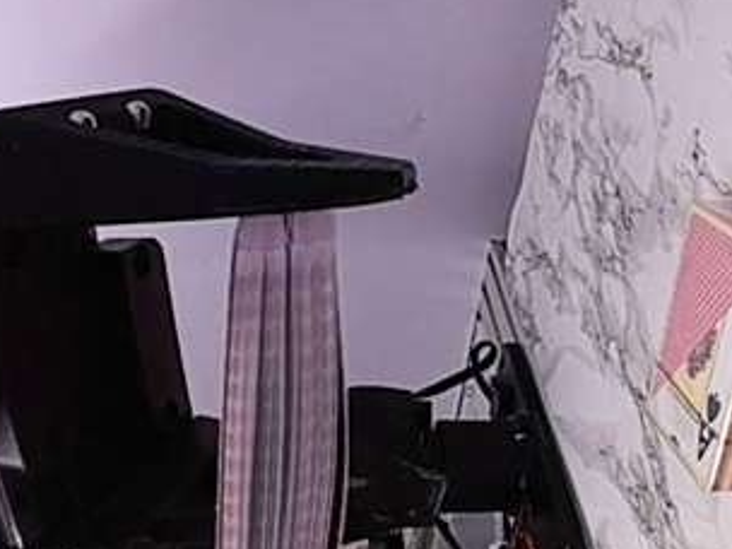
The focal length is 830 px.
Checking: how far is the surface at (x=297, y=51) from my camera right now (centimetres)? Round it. Around 60cm.
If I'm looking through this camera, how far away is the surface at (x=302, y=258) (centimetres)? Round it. The surface at (x=302, y=258) sits about 12cm away.
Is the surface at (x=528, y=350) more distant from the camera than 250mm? yes
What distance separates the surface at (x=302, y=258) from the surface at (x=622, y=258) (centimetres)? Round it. approx 33cm
